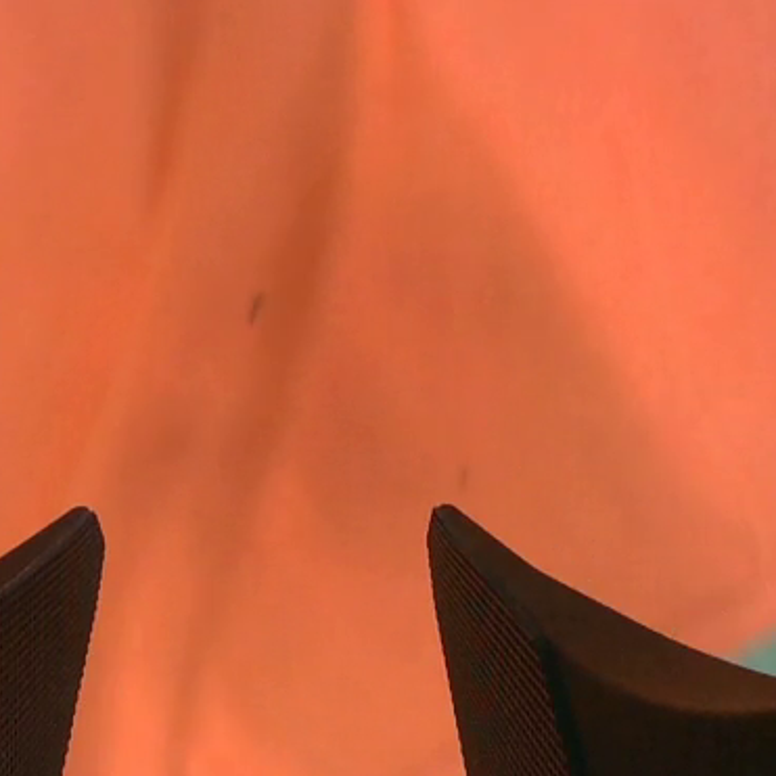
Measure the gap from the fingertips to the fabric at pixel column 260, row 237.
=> Around 0.077 m
